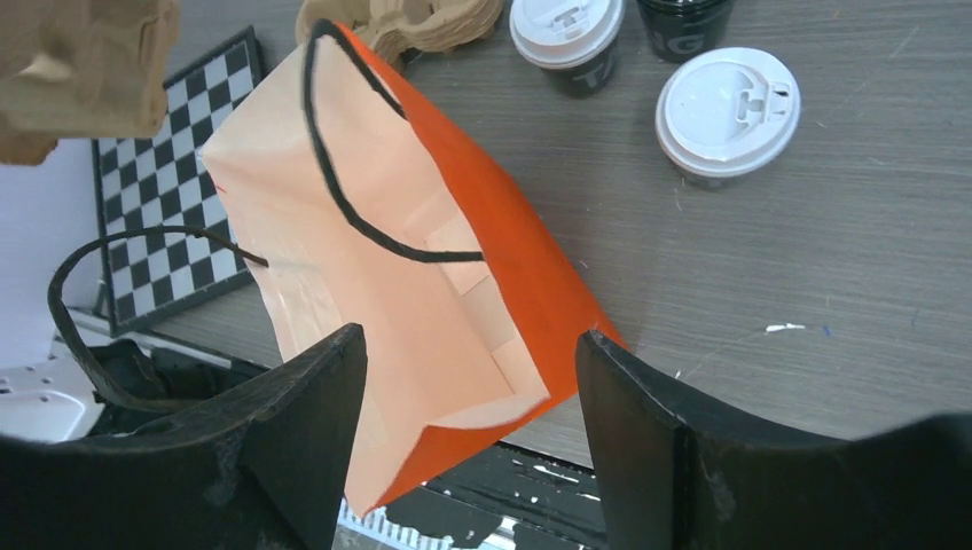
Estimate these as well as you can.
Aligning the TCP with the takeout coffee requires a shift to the right.
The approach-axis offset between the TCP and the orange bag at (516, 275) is 6.6 centimetres.
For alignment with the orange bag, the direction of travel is right.
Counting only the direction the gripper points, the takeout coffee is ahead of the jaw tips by 21.7 centimetres.
